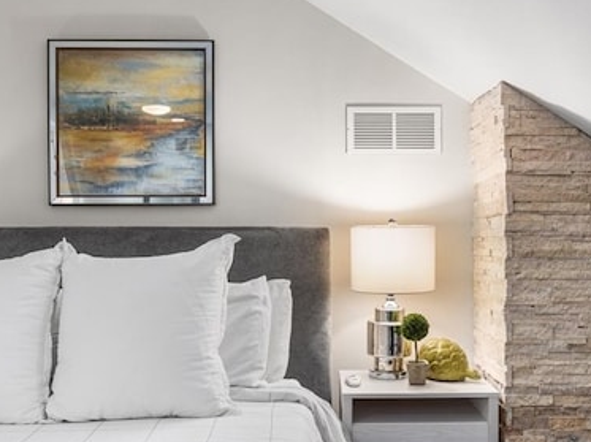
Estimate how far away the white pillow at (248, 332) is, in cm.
265.0
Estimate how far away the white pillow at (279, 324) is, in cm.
282.8
